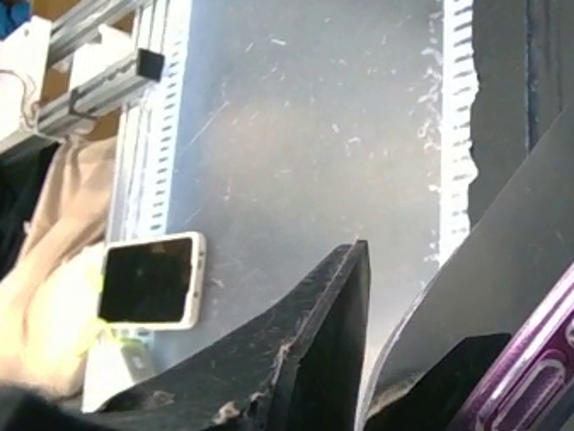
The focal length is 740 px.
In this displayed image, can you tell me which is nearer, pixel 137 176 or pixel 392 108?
pixel 392 108

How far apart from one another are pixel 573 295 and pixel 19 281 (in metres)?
0.965

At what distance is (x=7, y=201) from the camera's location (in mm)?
1069

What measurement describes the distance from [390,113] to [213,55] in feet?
0.856

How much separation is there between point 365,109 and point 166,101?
0.301m

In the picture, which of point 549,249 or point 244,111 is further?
point 244,111

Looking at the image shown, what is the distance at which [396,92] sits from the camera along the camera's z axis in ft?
1.614

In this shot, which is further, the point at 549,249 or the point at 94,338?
the point at 94,338

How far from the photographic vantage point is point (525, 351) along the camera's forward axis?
80 mm

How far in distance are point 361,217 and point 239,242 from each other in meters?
0.142

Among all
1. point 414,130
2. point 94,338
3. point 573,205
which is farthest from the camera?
point 94,338

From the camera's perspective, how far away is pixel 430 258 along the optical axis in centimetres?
44.0

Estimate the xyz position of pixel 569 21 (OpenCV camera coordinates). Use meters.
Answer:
(0.157, -0.110, 0.388)

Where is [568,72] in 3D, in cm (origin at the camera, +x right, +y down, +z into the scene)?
(15.5, -7.9, 38.5)

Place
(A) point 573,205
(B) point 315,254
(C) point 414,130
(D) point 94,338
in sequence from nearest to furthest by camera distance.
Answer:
(A) point 573,205
(C) point 414,130
(B) point 315,254
(D) point 94,338

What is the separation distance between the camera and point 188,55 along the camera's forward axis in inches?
29.26

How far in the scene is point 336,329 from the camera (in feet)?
0.365

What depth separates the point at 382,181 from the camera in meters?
0.489

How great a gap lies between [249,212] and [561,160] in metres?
0.528

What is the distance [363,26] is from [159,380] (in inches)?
18.79

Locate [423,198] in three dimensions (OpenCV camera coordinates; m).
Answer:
(0.085, -0.011, 0.455)

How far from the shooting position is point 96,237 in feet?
3.246

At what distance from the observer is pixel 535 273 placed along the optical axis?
0.083m
